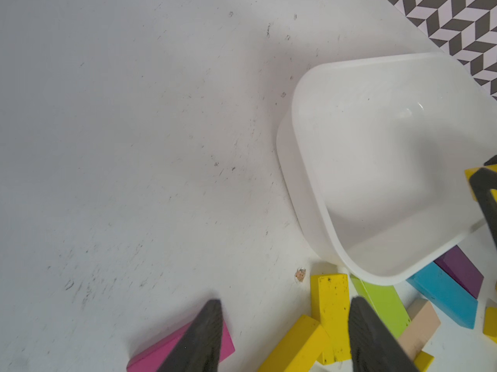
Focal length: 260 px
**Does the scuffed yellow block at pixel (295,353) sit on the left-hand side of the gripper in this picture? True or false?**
false

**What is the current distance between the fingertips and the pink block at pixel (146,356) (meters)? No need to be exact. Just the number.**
0.13

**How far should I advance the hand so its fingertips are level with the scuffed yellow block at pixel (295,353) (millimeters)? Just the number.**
50

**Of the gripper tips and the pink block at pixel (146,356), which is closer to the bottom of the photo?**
the pink block at pixel (146,356)

